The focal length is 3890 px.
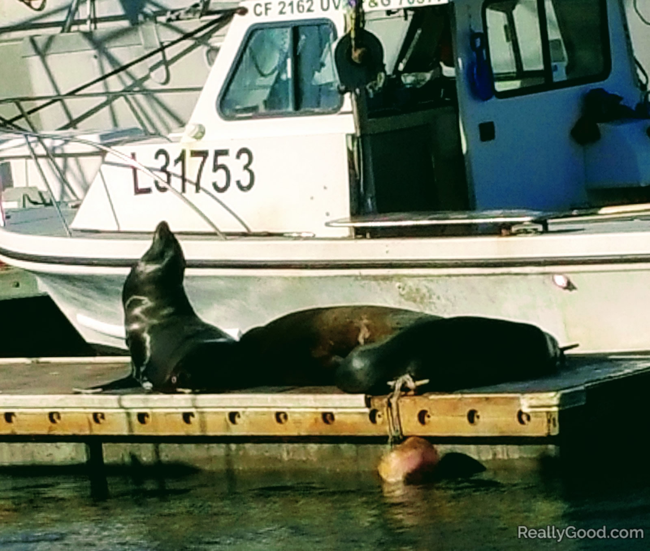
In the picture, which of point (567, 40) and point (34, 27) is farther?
point (34, 27)

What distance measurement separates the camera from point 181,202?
2078cm

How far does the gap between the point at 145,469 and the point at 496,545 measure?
369cm

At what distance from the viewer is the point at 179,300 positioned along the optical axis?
19.6m

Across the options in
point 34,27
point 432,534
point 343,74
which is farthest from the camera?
point 34,27

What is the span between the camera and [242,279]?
783 inches

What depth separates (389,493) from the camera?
692 inches

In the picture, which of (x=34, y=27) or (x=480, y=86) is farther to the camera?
(x=34, y=27)

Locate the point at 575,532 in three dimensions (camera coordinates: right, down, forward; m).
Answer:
(1.03, 1.06, 16.08)

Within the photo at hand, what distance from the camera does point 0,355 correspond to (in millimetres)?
26391

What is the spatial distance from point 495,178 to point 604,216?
1.15 metres

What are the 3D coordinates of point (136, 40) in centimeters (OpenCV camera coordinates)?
(-169, -210, 3481)

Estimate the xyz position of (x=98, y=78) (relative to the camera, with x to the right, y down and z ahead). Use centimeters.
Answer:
(-200, -174, 3437)

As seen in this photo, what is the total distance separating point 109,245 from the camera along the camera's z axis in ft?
67.9

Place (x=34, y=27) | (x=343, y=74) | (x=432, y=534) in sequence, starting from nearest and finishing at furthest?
1. (x=432, y=534)
2. (x=343, y=74)
3. (x=34, y=27)

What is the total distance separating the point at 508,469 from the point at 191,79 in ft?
55.3

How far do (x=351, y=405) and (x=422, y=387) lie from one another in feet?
1.10

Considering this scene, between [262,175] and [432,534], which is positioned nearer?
[432,534]

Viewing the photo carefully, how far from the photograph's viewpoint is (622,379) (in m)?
17.6

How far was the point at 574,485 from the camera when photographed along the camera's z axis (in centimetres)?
1744

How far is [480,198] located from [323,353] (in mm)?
1852

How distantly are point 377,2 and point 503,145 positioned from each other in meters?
1.26

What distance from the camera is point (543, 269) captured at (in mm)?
18453
